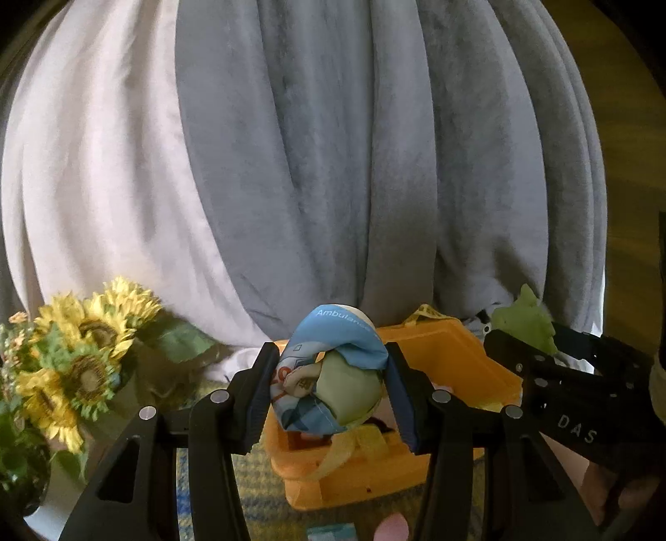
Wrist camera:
range to point [195, 110] = 24.2 centimeters
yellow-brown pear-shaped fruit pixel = can't see any yellow-brown pear-shaped fruit
blue printed cloth toy pixel = [329, 375]
direct distance point [187, 269]–the orange bin at [454, 354] = 42.4 centimeters
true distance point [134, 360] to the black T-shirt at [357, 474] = black T-shirt not visible
